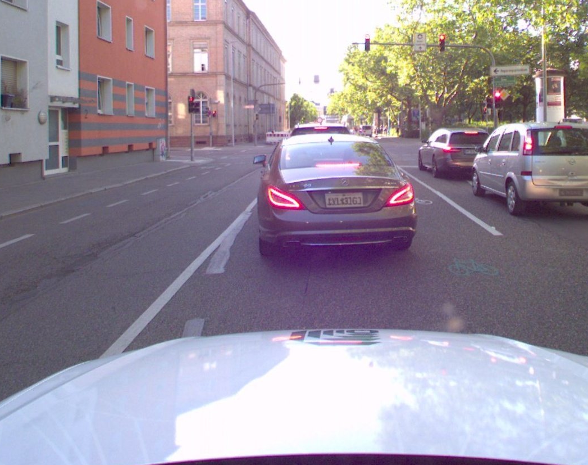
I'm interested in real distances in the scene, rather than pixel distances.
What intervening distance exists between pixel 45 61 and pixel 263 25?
48.7 meters

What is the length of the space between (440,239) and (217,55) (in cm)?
3949

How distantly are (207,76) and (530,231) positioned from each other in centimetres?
3940

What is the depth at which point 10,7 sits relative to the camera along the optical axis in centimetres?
1405

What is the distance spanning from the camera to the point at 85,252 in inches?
294

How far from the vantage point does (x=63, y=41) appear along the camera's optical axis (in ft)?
56.9

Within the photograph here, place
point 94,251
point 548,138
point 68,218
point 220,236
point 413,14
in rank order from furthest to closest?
point 413,14
point 68,218
point 548,138
point 220,236
point 94,251

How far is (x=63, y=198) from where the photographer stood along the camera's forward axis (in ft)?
42.4

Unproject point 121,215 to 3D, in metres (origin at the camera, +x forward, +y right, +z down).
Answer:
(10.41, -3.17, -0.36)

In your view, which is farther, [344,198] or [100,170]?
[100,170]

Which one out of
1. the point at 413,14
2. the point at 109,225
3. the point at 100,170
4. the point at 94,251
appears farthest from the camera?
the point at 413,14

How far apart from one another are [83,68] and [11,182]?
5173 mm

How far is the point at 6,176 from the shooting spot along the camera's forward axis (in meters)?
14.9

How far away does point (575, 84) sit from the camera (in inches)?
1809

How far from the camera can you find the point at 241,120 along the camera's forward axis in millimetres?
52348

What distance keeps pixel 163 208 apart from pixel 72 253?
3865 mm

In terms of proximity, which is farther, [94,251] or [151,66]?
[151,66]

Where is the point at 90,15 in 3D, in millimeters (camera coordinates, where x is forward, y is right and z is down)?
(18541, -7170, -7513)

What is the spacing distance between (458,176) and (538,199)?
6.88 meters

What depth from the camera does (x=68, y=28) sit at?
56.7ft

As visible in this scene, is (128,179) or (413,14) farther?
(413,14)

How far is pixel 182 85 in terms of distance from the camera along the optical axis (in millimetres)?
43878

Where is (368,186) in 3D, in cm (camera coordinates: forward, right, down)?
(586, 82, -49)
